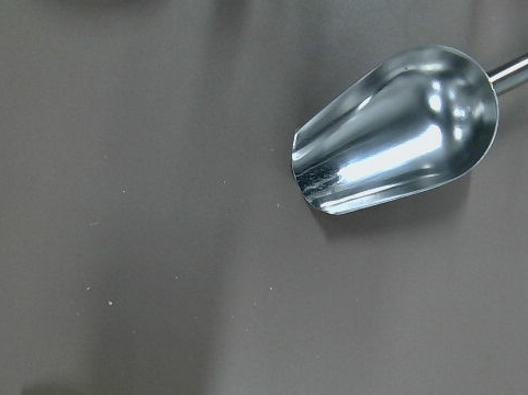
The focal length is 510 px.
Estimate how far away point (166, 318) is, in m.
0.374
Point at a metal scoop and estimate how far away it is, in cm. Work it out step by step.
Position in the image: (397, 128)
Edges: (433, 46), (479, 160)
Size in the image = sqrt((479 - 433)^2 + (160 - 46)^2) = 123 px
Physical size: about 8.6 cm
Distance from the camera = focal length * physical size / size in the image = 510 * 8.6 / 123 = 35.7 cm
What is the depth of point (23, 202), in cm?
37.5
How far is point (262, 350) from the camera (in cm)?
37.5
